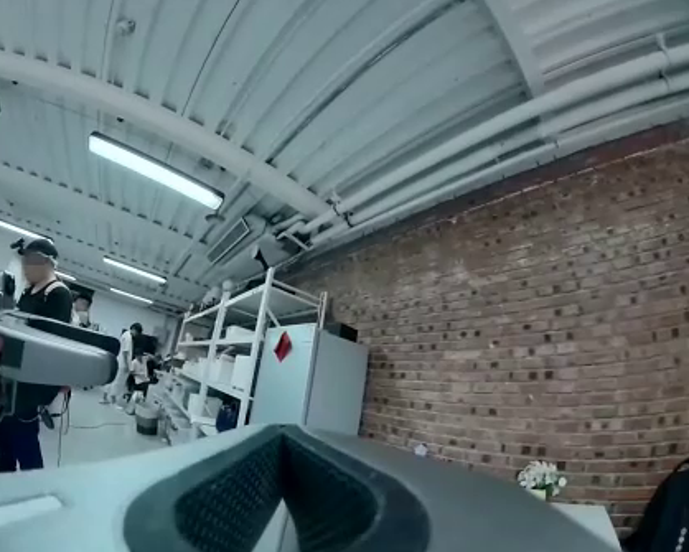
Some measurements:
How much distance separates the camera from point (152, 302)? 14.3 ft
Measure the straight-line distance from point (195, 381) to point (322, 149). 9.6 ft
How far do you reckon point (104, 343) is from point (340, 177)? 7.5 ft
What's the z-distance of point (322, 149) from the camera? 6.4 ft
